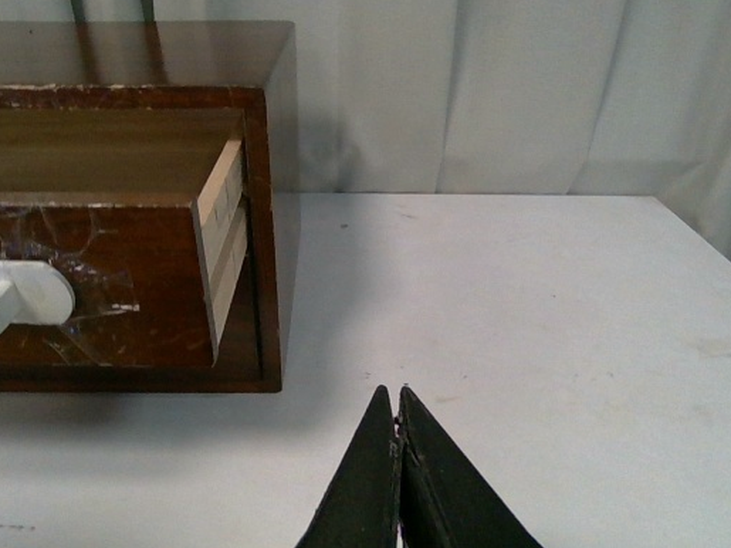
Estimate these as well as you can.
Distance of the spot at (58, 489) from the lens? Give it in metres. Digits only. 0.317
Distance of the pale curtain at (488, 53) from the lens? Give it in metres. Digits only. 0.582
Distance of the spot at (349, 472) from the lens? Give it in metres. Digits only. 0.077
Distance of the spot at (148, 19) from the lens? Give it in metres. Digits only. 0.548
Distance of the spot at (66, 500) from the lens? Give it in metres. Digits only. 0.311
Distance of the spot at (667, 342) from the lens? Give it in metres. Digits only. 0.466
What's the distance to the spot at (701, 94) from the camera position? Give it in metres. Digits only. 0.620
